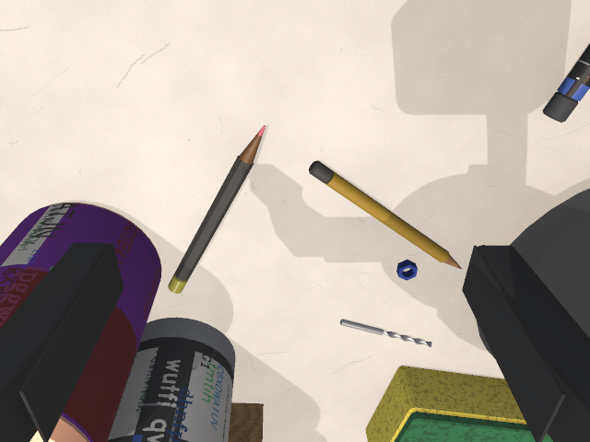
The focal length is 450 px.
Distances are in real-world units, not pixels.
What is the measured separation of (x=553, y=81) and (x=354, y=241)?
0.12 meters

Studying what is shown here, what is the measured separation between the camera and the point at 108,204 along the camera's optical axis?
21.9 cm

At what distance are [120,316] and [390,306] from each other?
0.494ft

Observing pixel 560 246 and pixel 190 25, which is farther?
pixel 560 246

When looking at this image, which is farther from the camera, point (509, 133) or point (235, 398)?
point (235, 398)

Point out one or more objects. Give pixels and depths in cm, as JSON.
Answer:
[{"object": "can", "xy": [124, 322], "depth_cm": 18.3}, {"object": "pencil", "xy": [216, 214], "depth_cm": 21.5}, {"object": "block", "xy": [246, 423], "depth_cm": 29.5}, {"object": "sponge", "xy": [447, 410], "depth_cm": 26.7}, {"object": "nut", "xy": [407, 273], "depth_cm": 24.6}, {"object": "pen", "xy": [380, 213], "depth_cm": 21.8}]

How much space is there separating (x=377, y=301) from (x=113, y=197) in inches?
6.05

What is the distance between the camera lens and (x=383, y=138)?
205 mm

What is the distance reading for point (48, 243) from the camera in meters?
0.18

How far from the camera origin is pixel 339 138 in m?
0.20

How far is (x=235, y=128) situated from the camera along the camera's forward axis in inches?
7.85

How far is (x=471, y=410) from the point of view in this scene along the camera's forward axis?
0.27 m

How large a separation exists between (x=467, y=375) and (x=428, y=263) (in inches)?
3.98

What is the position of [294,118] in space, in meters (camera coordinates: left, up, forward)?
(0.000, 0.045, 0.198)

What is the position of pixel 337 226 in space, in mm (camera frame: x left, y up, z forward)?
(-22, -3, 230)

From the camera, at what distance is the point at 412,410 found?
0.26 meters

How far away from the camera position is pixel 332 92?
19.2 centimetres

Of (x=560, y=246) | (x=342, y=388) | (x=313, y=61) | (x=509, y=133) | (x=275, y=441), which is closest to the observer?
(x=313, y=61)
